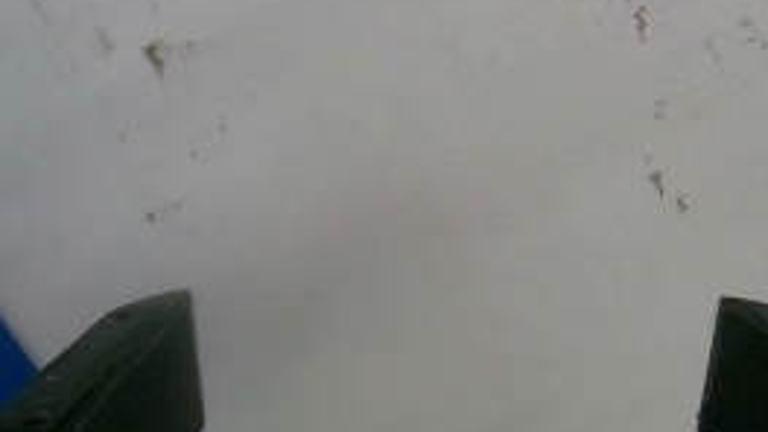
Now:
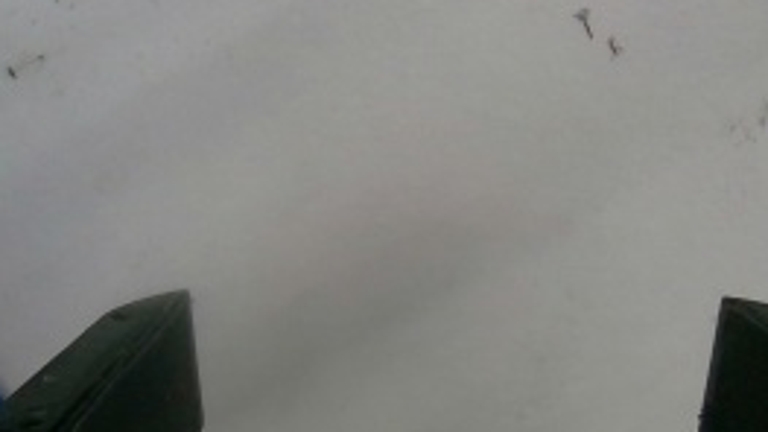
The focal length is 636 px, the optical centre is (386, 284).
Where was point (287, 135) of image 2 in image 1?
[390, 275]
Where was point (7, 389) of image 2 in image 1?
out of view
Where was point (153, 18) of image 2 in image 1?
[277, 172]
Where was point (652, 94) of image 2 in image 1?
[713, 244]
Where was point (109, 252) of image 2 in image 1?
[227, 372]
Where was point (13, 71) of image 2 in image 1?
[151, 215]
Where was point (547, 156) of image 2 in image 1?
[617, 296]
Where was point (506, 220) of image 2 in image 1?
[578, 350]
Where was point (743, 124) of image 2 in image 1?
out of view
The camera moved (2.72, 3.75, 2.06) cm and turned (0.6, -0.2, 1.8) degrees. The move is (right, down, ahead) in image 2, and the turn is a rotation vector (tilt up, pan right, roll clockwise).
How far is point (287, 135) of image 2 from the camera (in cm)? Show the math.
In image 1: (390, 275)
Lens distortion: small
Corrected for the turn = (390, 275) rotated by (-0.6, 0.2, -1.8) degrees = (392, 282)
Parallax in y = 282 - 135 = 147 px
Pixels from centre = 282 - 284 = -2 px
Depth = (focal length * move down - pixels from centre * move ahead) / parallax = (636 * 3.75 - (-2) * 2.06) / 147 = (2385 - (-4.12)) / 147 = 2389.12 / 147 = 16.3 cm
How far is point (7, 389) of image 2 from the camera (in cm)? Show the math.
In image 1: out of view, so can't triangulate
Depth by eye ≈ 16.8 cm
